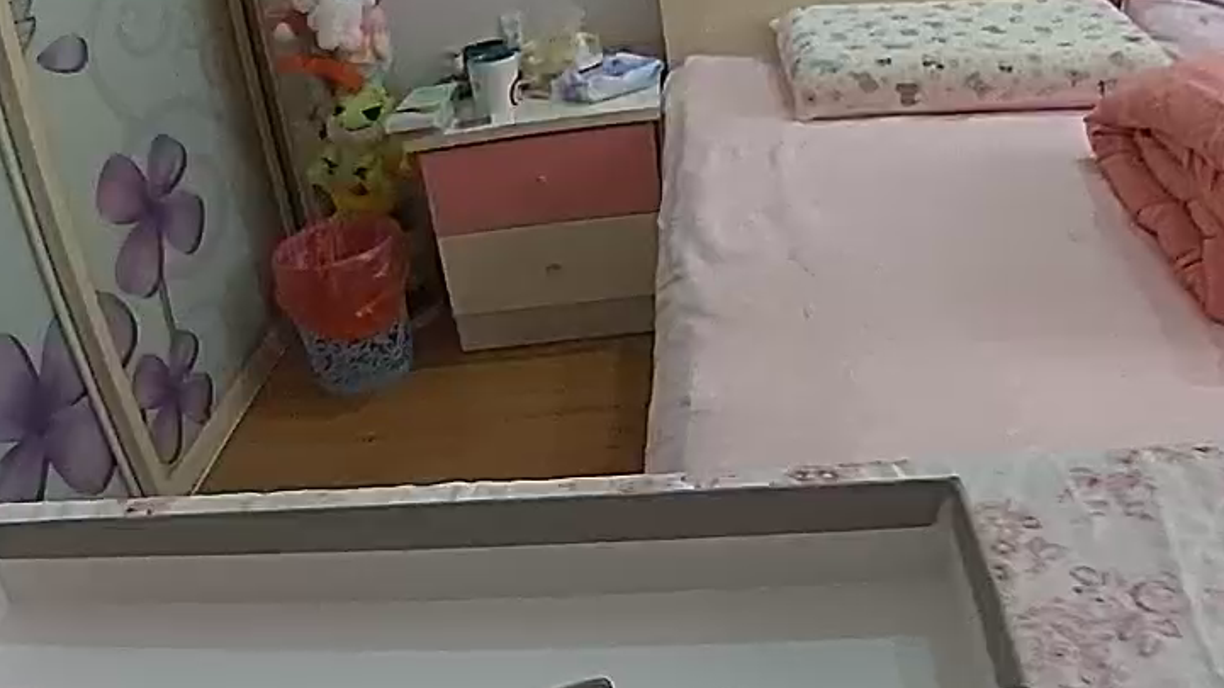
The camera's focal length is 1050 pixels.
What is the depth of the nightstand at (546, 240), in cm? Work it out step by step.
Real size ≈ 46.2 cm
Edges: (532, 101), (557, 340)
Size in pixels = √((557 − 532)² + (340 − 101)²) = 240 px
Distance from the camera = focal length × real size ÷ size in pixels = 1050 × 46.2 ÷ 240 = 202.1 cm
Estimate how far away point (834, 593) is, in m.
0.28
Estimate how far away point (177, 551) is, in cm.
30.8
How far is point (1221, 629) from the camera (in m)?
0.26
